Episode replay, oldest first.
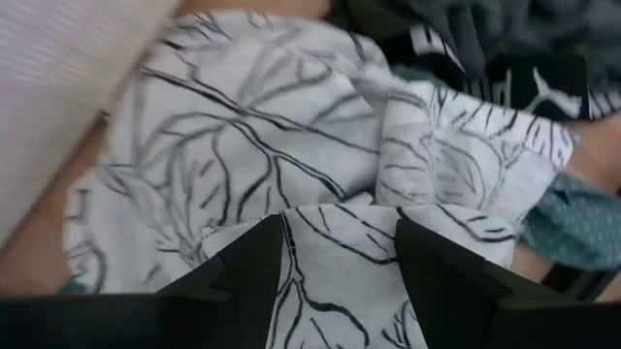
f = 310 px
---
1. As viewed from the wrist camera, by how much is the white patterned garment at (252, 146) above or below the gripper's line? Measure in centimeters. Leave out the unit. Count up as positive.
+2.3
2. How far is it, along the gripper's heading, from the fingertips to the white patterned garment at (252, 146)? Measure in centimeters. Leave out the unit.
2.7
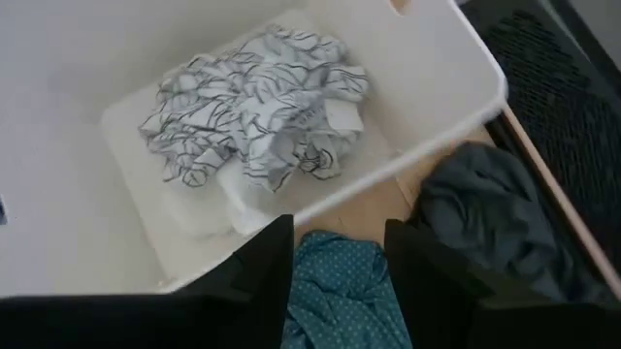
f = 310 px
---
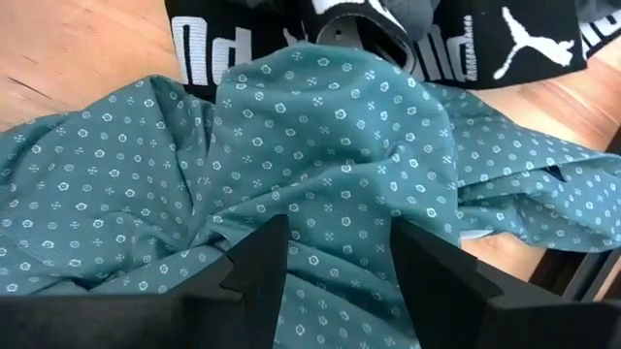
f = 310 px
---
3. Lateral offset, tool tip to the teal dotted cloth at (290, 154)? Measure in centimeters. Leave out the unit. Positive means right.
-1.8
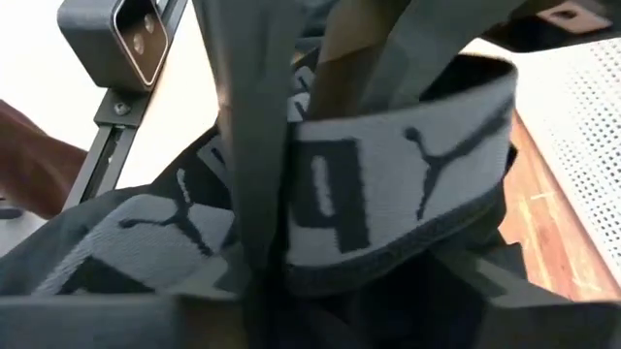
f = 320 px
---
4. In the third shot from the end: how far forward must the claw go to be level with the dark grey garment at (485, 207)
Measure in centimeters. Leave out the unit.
21.7
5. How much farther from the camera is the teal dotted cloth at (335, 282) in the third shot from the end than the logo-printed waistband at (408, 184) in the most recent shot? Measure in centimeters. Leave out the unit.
30.1
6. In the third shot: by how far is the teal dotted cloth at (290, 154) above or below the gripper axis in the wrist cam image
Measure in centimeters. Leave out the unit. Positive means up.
+2.4
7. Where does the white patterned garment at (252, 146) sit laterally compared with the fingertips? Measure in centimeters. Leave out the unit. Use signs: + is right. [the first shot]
-3.5
